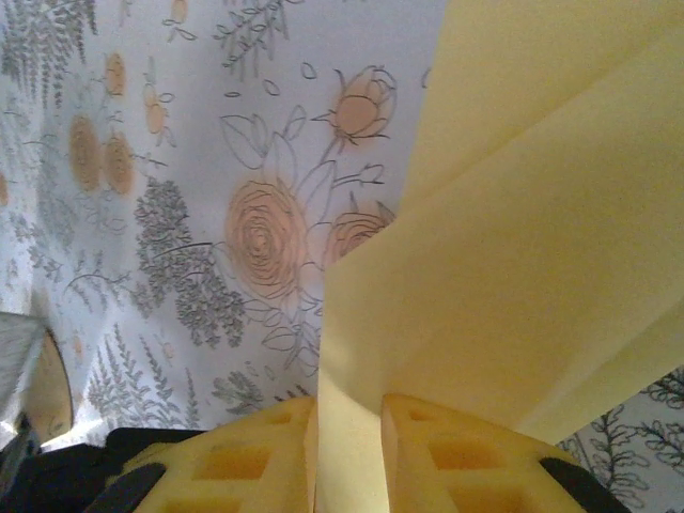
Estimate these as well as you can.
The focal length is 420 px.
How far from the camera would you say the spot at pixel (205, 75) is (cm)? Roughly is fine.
around 14 centimetres

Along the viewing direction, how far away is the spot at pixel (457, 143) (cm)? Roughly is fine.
around 9 centimetres

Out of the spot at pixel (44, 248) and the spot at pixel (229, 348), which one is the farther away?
the spot at pixel (44, 248)

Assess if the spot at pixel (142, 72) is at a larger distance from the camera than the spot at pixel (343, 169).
yep

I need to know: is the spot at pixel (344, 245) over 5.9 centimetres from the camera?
yep

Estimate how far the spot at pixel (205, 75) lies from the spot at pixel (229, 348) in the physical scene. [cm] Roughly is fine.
around 10 centimetres

